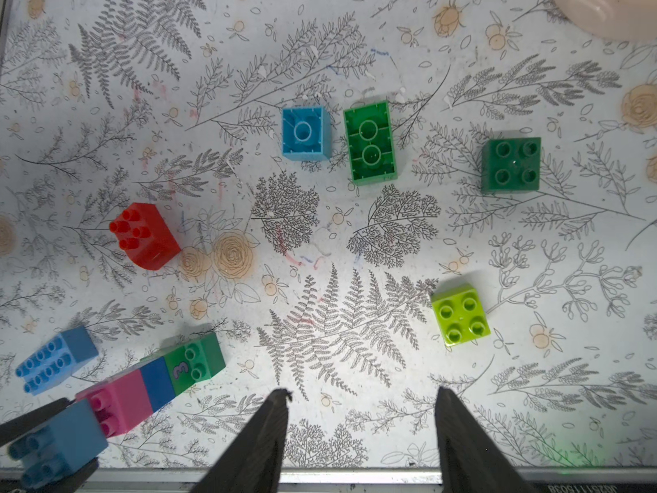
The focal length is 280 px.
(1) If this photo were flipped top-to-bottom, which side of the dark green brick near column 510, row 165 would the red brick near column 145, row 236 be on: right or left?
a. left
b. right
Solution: a. left
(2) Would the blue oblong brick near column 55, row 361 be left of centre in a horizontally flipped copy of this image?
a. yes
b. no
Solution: b. no
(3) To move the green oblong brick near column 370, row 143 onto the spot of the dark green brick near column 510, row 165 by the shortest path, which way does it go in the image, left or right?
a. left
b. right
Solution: b. right
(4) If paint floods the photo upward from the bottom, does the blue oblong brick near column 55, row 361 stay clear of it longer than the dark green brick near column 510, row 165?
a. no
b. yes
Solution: a. no
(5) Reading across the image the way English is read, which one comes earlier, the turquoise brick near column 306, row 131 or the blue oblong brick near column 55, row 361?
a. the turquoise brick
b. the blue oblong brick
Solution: b. the blue oblong brick
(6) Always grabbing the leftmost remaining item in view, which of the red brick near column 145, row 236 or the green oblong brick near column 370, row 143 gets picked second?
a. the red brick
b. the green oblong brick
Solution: b. the green oblong brick
